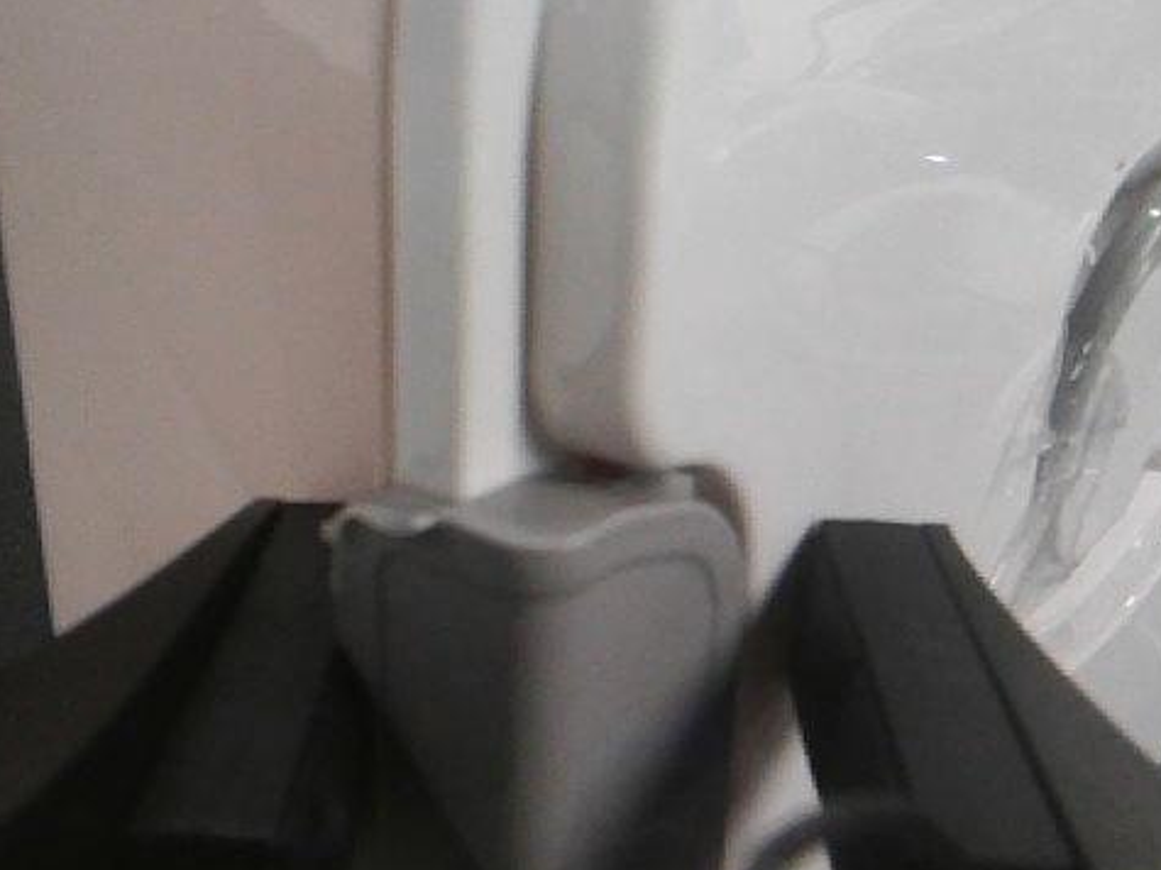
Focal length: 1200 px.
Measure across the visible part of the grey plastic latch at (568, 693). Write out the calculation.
Physical span ≈ 2.9 cm
Edges: (379, 710), (720, 681)
Span in the image = sqrt((720 - 379)^2 + (710 - 681)^2) = 342 px
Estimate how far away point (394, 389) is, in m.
0.092
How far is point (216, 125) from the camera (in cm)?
9.7
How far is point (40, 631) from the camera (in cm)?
30.2
